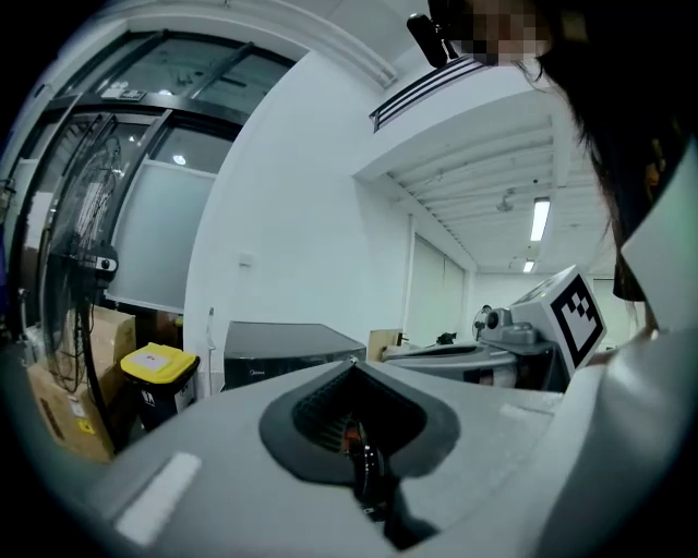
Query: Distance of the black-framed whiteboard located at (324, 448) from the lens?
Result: not found
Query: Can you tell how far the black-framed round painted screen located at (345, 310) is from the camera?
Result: can't see any black-framed round painted screen
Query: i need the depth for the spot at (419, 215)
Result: ~2.35 m
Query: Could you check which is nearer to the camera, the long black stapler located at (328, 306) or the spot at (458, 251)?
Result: not in frame
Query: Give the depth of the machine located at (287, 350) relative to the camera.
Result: ~0.57 m
